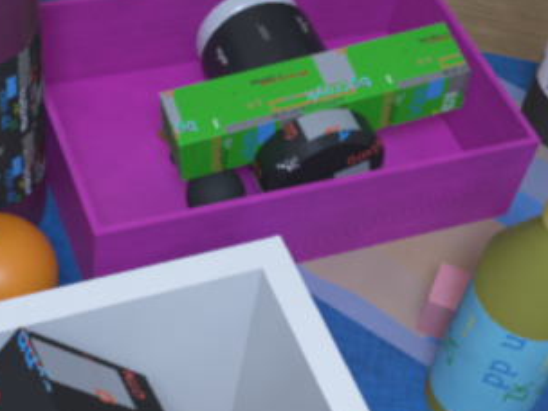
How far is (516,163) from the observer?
738 millimetres

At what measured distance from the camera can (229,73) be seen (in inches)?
29.26

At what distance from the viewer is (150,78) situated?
820 millimetres

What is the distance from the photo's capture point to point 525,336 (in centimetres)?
57.6

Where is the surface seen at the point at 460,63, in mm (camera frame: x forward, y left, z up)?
(721, -120, 91)

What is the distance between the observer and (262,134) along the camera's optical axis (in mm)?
700

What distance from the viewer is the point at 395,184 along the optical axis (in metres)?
0.70

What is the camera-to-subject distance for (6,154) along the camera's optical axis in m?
0.64

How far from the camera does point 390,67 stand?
2.356 ft

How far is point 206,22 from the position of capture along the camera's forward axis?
0.78 metres
